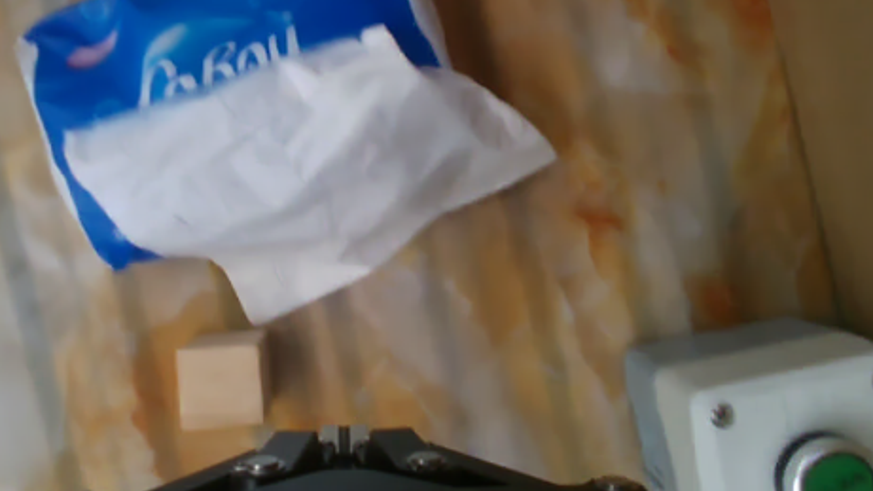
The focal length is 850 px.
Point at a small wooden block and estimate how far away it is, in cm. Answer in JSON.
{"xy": [222, 381], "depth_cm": 31.3}
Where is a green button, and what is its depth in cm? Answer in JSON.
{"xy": [841, 490], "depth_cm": 26.1}
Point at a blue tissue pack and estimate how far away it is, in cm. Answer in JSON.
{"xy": [239, 97], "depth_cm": 28.4}
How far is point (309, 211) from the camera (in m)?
0.301
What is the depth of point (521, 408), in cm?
34.5
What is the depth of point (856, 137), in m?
0.284
